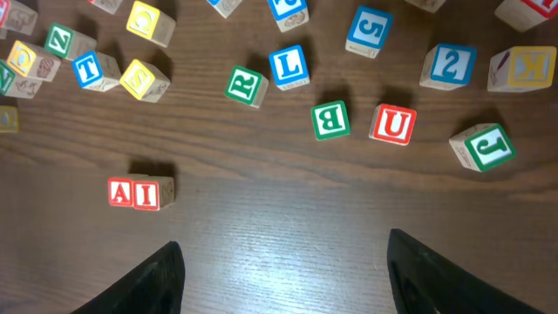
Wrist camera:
* **range to the cube at (481, 145):** 9.0 in
* **the cube at (481, 145) left/right of gripper:** right
